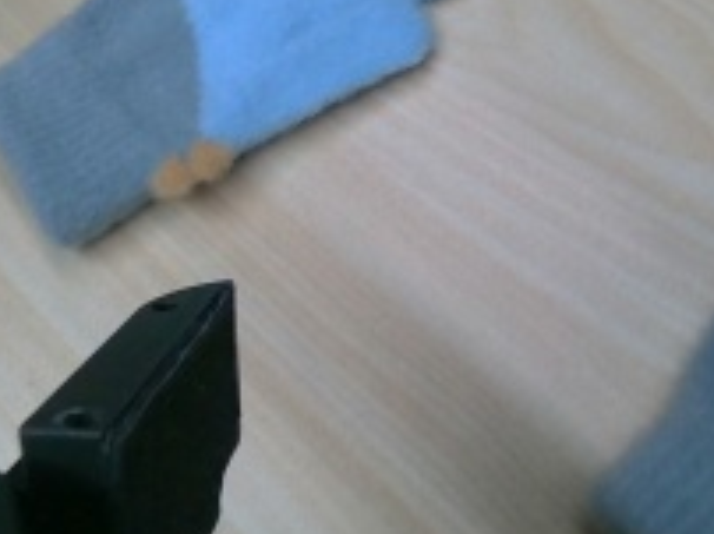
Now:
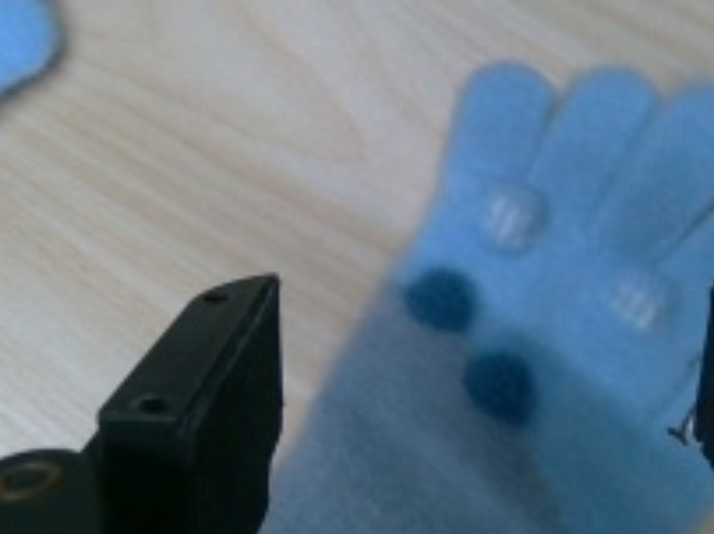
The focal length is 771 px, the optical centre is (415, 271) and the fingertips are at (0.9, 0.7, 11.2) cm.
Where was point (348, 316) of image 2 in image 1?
[707, 297]
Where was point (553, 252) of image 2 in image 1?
out of view
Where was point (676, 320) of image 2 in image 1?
out of view
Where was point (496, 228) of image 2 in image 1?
out of view
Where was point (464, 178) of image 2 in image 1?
out of view
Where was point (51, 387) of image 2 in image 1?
[408, 335]
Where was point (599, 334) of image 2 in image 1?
out of view
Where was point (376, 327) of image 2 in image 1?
out of view
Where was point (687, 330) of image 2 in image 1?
out of view
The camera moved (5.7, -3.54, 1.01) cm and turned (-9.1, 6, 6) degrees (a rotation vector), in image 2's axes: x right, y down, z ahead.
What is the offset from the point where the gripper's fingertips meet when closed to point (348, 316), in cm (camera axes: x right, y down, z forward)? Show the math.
In image 1: (707, 297)
Lens distortion: small
With the camera's turn undone = (707, 297) rotated by (9.1, -6, -6) degrees = (615, 149)
Parallax in x = 615 − 348 = 267 px
Pixels from centre = 615 − 415 = 200 px
Depth = (focal length × move right − pixels from centre × move ahead) / parallax = (771 × 5.7 − 200 × 1.01) / 267 = (4394.7 − 202) / 267 = 4192.7 / 267 = 15.7 cm
Right of the camera = (x − centre x) × depth / focal length = (348 − 415) × 15.7 / 771 = -1.4 cm
Down from the camera = (y − centre y) × depth / focal length = (316 − 271) × 15.7 / 771 = 0.9 cm
From the fingertips = (right, down, depth) − fingertips = (-1.4, 0.9, 15.7) − (0.9, 0.7, 11.2) = (-2.3, 0.2, 4.5) cm
If I closed now, would that point be between the fingertips? no
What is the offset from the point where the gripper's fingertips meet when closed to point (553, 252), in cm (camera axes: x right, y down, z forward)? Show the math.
In image 1: out of view, so can't triangulate
Estimated depth ≈ 14.5 cm
Right of the camera = (x − centre x) × depth / focal length = (553 − 415) × 14.5 / 771 = 2.6 cm
Down from the camera = (y − centre y) × depth / focal length = (252 − 271) × 14.5 / 771 = -0.4 cm
From the fingertips = (right, down, depth) − fingertips = (2.6, -0.4, 14.5) − (0.9, 0.7, 11.2) = (1.7, -1.1, 3.3) cm
If I closed now, would that point be between the fingertips? no
